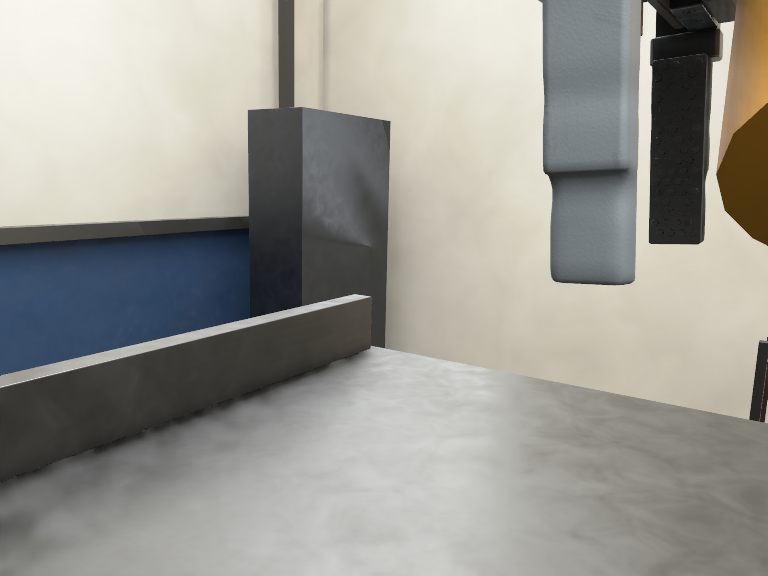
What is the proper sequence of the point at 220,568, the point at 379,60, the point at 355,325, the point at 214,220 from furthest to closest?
the point at 379,60 > the point at 214,220 > the point at 355,325 > the point at 220,568

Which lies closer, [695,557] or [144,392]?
[695,557]

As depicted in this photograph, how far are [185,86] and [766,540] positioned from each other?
94.34 inches

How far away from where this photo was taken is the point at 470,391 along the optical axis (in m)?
0.972

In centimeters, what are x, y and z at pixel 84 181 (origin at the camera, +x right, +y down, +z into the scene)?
(-101.0, -35.9, 215.6)

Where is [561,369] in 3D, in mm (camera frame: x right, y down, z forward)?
(732, 336, 2636)

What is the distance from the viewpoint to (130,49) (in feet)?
7.359

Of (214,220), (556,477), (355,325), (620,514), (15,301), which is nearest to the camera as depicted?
(620,514)

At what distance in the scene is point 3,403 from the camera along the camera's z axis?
2.125 feet

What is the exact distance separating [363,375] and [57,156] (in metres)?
1.560

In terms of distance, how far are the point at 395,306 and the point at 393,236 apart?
1.095ft

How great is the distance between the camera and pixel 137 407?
783 millimetres

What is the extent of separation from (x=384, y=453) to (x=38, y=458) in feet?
1.233

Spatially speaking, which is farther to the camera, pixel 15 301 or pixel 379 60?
pixel 379 60

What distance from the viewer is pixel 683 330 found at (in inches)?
92.86

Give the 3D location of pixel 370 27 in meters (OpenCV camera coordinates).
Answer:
(-0.062, -1.195, 2.931)

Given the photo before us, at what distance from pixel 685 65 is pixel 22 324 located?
2.125 m

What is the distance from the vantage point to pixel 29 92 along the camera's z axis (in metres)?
1.975

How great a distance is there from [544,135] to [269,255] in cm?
222.1

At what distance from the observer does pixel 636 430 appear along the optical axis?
2.735ft

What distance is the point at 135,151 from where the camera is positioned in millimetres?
2305

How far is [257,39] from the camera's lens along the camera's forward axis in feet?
8.969

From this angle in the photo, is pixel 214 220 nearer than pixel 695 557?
No
